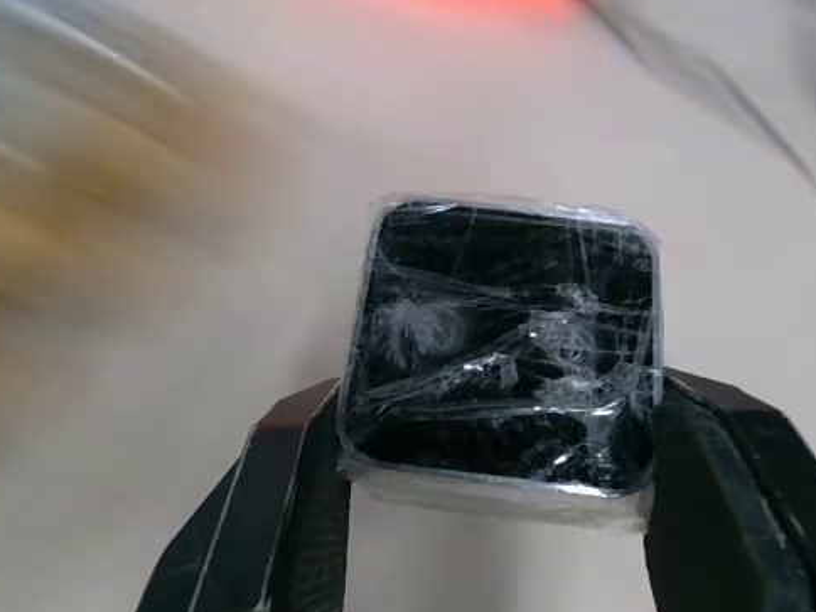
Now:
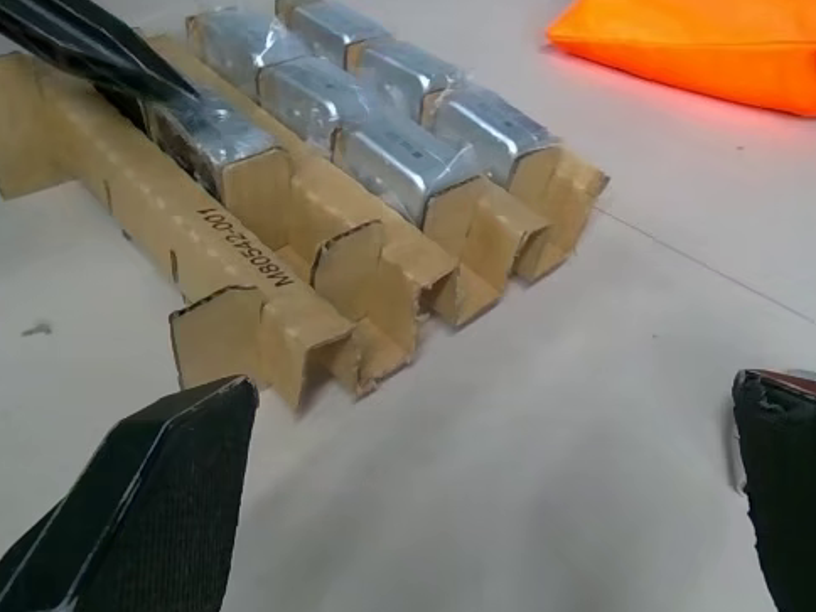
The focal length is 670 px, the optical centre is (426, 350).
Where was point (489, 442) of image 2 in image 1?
hidden
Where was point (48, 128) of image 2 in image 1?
out of view
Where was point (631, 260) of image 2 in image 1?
hidden
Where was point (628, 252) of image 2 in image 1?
hidden
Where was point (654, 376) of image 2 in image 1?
hidden
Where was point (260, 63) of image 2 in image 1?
out of view
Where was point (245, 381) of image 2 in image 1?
on the gripper
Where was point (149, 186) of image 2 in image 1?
out of view
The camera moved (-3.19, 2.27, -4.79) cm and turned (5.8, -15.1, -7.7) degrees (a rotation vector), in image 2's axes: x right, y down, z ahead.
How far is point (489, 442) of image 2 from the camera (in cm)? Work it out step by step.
Match in image 1: hidden, so can't triangulate
Estimated depth: about 21.1 cm
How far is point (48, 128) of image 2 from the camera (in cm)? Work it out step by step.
Match in image 1: out of view, so can't triangulate
Estimated depth: about 24.8 cm
